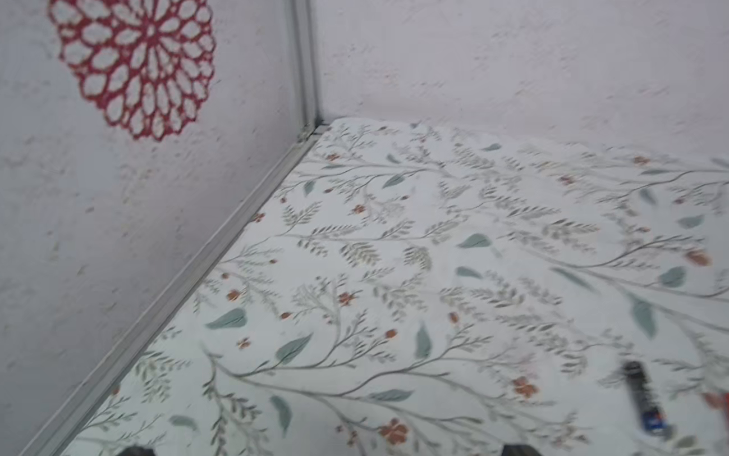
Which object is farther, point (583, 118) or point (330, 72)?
point (330, 72)

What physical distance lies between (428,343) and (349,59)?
0.394 meters

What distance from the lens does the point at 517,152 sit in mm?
462

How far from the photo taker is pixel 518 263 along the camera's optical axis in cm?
33.0

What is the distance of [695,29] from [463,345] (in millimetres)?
390

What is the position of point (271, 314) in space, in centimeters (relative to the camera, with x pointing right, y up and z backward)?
(-7.5, -6.4, -29.1)

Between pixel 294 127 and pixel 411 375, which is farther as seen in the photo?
pixel 294 127

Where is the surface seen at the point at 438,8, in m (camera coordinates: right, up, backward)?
(0.083, 0.238, -0.463)

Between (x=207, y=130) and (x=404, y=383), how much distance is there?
1.016 feet

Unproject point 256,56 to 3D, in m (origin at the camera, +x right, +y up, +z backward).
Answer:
(-0.130, 0.188, -0.448)

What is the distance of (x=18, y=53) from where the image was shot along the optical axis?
23.3cm

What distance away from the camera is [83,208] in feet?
0.957

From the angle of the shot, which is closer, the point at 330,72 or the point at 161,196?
the point at 161,196

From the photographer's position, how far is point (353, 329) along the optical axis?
0.913 ft

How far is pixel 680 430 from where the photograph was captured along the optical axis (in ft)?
0.747

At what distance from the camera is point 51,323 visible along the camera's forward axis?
0.907 feet

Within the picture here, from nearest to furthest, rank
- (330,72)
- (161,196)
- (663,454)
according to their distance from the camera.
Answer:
1. (663,454)
2. (161,196)
3. (330,72)

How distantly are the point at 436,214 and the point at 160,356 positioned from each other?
26.9cm

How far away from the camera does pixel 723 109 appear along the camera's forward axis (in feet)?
1.437

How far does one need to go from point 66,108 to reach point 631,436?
42.3 cm

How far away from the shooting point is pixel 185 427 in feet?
0.738

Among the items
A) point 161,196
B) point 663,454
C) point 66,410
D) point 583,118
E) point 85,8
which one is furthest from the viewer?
point 583,118

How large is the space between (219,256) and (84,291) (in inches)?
4.36
